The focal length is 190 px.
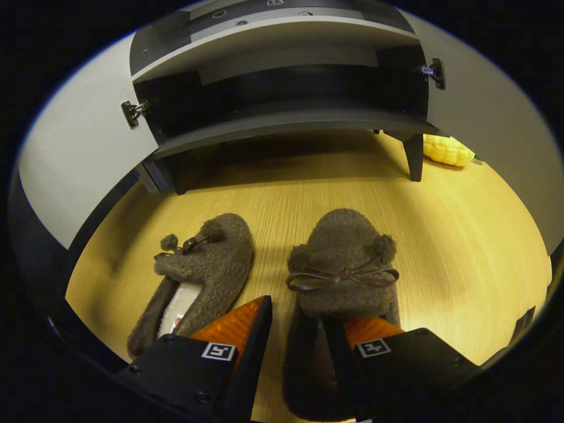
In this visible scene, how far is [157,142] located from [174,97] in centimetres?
13.4

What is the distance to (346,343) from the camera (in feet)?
0.222

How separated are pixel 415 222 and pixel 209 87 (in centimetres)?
59.9

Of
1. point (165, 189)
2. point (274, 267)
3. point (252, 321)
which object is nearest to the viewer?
point (252, 321)

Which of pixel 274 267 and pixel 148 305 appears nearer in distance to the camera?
pixel 148 305

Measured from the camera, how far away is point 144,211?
1.124ft

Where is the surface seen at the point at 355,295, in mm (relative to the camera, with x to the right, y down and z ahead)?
(42, 56, 93)

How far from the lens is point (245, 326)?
9.6cm

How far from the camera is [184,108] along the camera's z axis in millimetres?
323

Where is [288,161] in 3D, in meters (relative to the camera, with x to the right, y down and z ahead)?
(0.012, -0.115, 0.364)

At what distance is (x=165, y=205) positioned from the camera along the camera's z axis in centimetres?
33.7

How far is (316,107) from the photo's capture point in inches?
10.51

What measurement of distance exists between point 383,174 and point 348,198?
0.318 ft

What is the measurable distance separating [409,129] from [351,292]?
23.0 centimetres

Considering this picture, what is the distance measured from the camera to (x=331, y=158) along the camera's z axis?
1.132 feet

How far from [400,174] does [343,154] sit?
12.8 centimetres

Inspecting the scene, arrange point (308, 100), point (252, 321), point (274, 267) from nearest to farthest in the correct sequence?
point (252, 321)
point (274, 267)
point (308, 100)

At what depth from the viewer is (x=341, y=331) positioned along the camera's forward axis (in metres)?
0.081

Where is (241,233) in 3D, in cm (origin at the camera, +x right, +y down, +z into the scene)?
(-4.3, 2.6, 19.4)

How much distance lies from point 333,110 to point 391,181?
158 millimetres

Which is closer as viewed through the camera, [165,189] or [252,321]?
[252,321]

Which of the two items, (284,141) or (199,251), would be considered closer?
(199,251)

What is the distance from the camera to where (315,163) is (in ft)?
1.120
